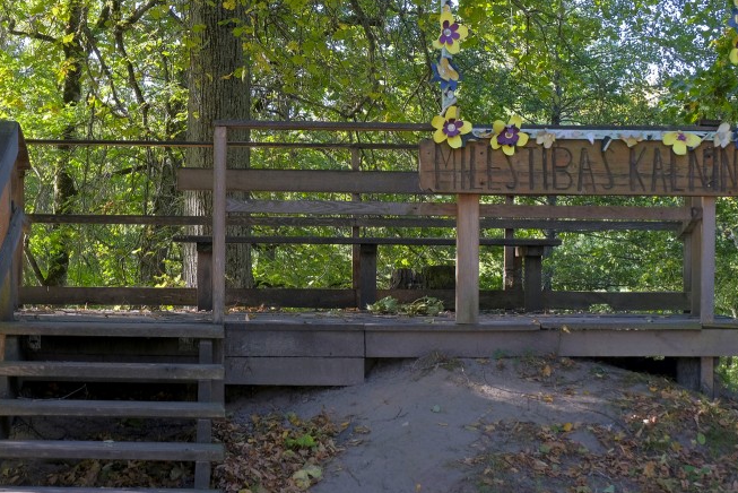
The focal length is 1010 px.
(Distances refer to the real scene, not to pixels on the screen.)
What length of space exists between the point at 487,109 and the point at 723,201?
681cm

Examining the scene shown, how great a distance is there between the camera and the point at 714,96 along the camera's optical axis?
35.9ft

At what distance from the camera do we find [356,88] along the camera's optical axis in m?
12.3

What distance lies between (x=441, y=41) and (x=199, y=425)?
3343mm

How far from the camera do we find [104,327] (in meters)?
6.57

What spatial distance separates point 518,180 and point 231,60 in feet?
16.1

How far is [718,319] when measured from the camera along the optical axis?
7884 millimetres

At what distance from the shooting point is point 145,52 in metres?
14.7

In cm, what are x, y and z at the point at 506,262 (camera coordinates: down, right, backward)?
(17, 144, -1061)

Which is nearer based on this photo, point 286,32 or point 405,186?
point 405,186

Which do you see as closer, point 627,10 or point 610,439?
point 610,439

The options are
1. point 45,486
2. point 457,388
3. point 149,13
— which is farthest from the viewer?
point 149,13

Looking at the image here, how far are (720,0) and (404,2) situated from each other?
8.80 meters

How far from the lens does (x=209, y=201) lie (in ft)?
35.6

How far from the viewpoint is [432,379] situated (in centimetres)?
717

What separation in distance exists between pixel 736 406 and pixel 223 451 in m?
4.14

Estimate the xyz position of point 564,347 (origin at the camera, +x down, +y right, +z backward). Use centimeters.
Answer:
(76, 146, -760)

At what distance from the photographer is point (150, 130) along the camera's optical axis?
1461cm

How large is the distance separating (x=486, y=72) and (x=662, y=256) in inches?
319

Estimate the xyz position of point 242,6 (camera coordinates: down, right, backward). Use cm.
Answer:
(-272, -143, -1143)

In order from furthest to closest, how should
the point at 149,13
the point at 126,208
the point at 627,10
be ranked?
the point at 627,10, the point at 126,208, the point at 149,13

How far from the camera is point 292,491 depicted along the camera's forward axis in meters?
6.13

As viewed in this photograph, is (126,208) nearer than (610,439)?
No
